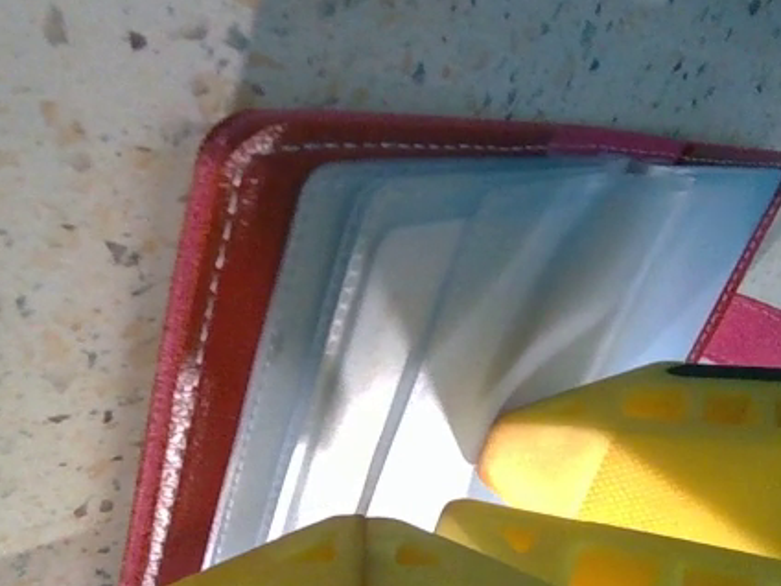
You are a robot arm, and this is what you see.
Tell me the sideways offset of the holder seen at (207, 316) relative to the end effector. That's 1.7 centimetres left.
